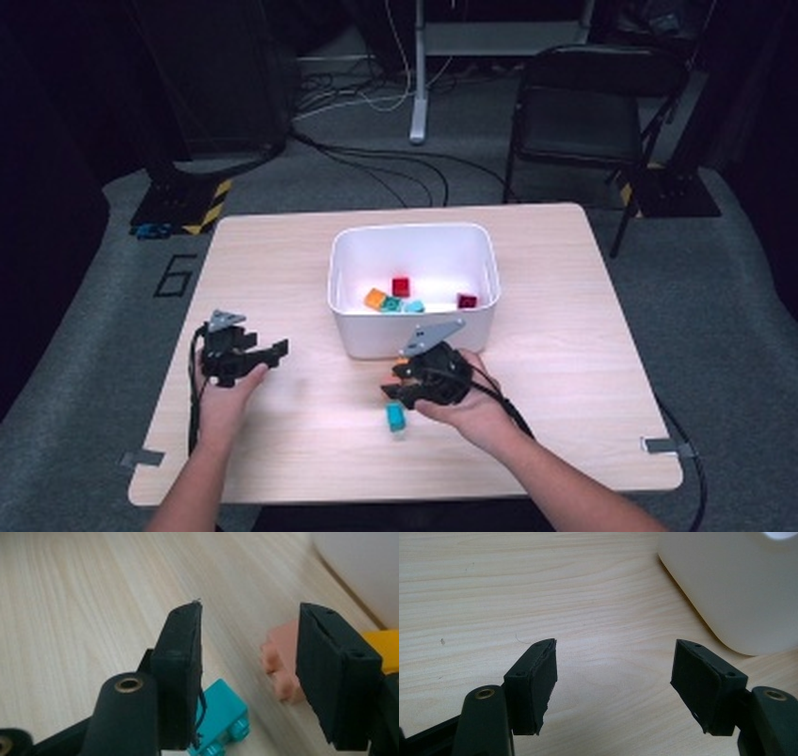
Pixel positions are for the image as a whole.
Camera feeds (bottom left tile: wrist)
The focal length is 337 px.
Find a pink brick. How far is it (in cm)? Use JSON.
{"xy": [280, 658], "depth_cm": 15.7}
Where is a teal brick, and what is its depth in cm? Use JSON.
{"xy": [224, 715], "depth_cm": 14.8}
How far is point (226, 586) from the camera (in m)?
0.218
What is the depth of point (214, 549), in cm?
23.5
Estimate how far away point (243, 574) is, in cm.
22.2
